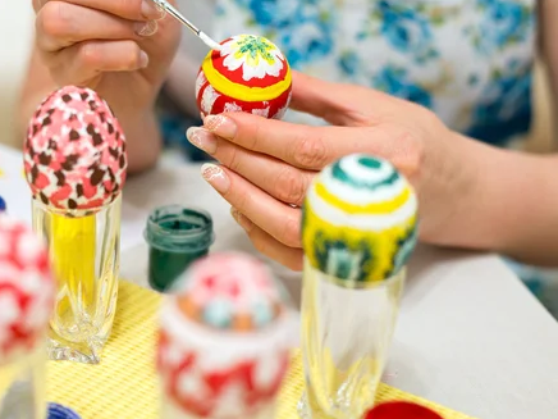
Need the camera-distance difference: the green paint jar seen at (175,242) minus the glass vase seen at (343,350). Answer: 9.6 cm
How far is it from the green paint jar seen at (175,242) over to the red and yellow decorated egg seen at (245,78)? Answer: 8.6 cm
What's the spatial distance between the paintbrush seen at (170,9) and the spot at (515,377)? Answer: 22.5 cm
